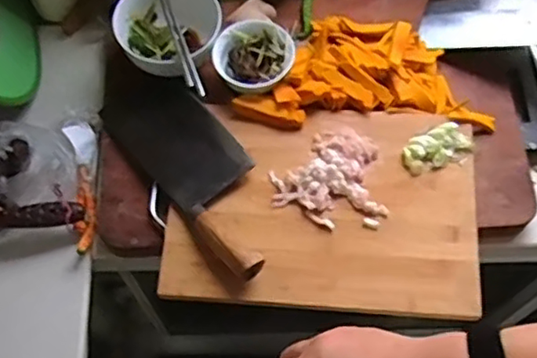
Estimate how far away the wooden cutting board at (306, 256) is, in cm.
67.4
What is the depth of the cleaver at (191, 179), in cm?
68.6
